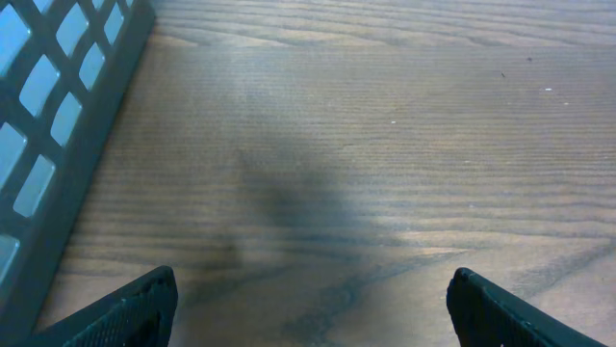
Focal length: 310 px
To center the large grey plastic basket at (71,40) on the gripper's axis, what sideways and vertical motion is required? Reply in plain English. The offset is 112 millimeters to the left and 65 millimeters up.
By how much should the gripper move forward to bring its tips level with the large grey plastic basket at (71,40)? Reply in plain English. 88 millimeters along the approach axis.
